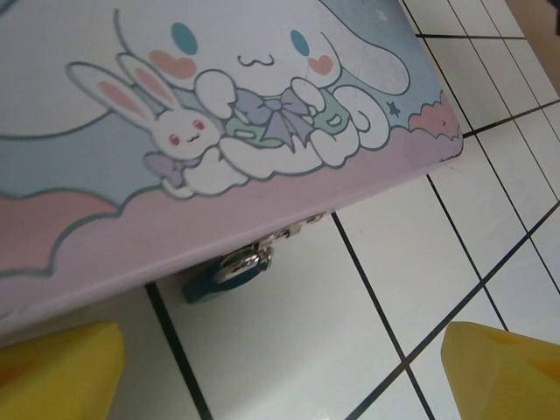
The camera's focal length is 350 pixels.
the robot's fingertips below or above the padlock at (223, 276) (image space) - Below
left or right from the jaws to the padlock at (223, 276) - Left
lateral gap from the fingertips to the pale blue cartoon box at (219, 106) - 14 mm left
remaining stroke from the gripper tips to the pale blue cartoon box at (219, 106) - 9 mm
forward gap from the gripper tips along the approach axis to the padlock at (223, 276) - 18 mm
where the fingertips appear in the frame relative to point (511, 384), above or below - Above
